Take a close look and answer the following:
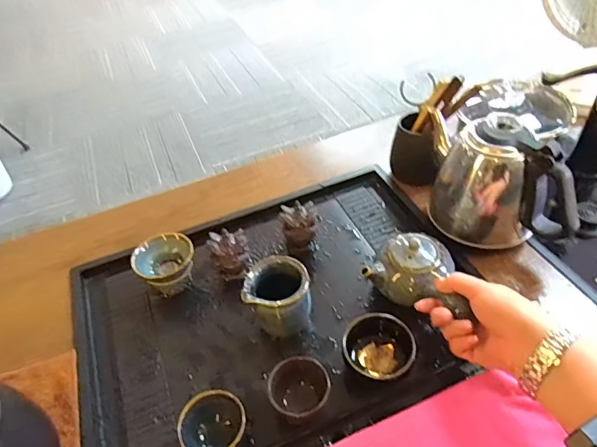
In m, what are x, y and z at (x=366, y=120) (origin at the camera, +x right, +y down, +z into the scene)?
(0.266, -0.405, 1.804)

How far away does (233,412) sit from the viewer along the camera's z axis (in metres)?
0.456

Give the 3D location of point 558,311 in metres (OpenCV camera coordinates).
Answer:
(0.297, 0.100, 0.522)

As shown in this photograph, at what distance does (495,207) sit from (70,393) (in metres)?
0.540

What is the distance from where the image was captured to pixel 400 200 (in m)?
0.679

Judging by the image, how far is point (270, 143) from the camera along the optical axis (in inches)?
70.08

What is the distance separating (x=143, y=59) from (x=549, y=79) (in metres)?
2.341

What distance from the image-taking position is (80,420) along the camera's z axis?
1.567 ft

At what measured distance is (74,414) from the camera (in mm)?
482

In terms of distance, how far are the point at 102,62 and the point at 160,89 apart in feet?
1.821

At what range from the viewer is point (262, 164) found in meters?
0.781

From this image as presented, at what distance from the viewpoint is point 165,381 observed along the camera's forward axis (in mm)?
508

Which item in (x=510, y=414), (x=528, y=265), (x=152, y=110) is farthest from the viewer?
(x=152, y=110)

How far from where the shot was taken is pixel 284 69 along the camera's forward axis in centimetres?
210.8

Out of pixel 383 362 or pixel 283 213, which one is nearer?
pixel 383 362

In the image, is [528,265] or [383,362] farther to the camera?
[528,265]

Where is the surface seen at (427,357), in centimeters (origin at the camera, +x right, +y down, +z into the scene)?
(14.4, 15.0, 51.3)

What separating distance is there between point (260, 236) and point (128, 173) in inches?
47.26

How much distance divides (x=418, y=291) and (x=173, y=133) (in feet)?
5.049

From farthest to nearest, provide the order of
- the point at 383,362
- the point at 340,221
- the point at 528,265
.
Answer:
the point at 340,221, the point at 528,265, the point at 383,362

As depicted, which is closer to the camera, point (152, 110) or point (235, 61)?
point (152, 110)

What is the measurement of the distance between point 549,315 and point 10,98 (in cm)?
239.1

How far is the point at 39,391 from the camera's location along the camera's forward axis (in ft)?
1.619
